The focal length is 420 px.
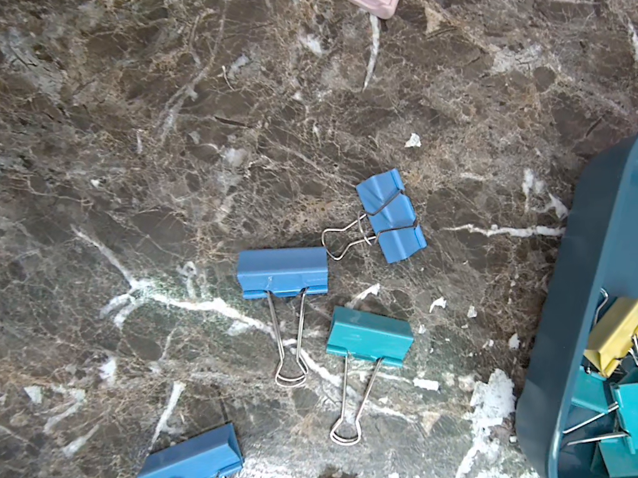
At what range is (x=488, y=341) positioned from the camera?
26.9cm

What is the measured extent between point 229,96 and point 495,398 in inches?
9.85

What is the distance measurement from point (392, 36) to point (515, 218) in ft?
0.451

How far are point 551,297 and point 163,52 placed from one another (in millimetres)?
273

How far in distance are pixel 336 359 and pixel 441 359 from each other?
70 millimetres

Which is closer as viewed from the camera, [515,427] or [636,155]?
[636,155]

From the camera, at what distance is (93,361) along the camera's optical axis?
266 mm

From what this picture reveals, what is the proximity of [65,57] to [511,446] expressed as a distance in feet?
1.165

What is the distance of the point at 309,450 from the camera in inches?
10.50

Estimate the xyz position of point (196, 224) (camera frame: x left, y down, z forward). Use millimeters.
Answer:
(69, -7, 268)

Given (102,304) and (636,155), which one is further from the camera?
(102,304)

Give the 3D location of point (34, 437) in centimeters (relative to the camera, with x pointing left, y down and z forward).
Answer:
(15.6, 10.6, 26.5)

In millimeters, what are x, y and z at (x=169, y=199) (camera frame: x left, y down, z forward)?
(83, -21, 268)

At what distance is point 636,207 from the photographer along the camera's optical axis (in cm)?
26.8

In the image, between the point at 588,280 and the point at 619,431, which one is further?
the point at 619,431

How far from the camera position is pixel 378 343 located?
0.254 metres

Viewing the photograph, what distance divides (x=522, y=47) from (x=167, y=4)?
0.726ft

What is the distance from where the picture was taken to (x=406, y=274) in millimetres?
269

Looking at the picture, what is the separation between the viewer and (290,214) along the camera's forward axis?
0.881ft

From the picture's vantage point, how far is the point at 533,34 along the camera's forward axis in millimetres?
272

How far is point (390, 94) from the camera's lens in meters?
0.270
